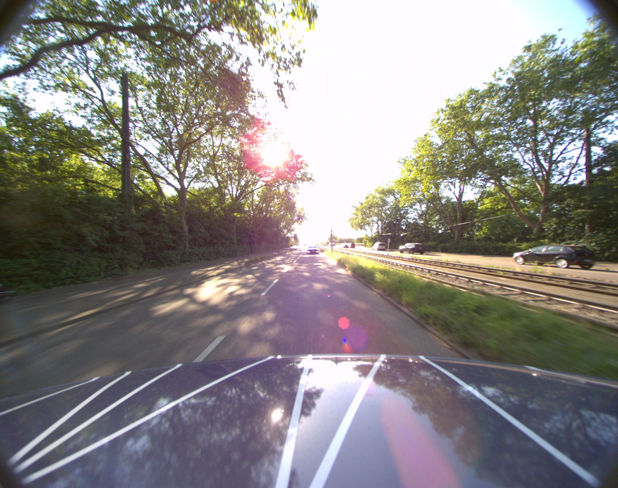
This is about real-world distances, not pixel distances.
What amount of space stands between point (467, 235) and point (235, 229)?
120ft

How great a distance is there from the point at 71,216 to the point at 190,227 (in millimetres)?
9062

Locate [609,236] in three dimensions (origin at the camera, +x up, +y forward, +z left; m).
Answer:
(0.76, 15.74, -21.74)

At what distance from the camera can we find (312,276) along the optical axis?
11.2 metres

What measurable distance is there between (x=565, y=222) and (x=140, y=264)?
34627 mm

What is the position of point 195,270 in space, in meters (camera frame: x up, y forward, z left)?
(-1.58, 14.38, 7.60)

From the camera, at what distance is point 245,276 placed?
12.2 meters

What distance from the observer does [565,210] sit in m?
18.0

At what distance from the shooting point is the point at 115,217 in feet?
37.0

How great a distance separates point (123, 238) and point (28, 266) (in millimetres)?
4609

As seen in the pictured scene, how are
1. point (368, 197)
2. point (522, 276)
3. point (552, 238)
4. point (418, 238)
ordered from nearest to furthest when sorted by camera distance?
point (522, 276) → point (552, 238) → point (418, 238) → point (368, 197)

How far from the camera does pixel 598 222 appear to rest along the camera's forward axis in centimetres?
1614

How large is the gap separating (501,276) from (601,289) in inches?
123

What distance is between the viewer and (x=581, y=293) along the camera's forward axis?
6105mm

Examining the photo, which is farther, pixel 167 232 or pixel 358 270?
pixel 167 232

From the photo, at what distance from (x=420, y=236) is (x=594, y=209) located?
25.4 meters

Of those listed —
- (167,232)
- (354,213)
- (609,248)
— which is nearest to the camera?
(167,232)

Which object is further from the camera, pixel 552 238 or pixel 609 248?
pixel 552 238

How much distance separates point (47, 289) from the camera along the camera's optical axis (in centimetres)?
772

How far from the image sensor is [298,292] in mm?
7694

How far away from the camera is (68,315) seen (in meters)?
5.37

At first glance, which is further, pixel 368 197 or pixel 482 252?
pixel 368 197

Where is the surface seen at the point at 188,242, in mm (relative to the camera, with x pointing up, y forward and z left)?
(327, 18244, 10210)
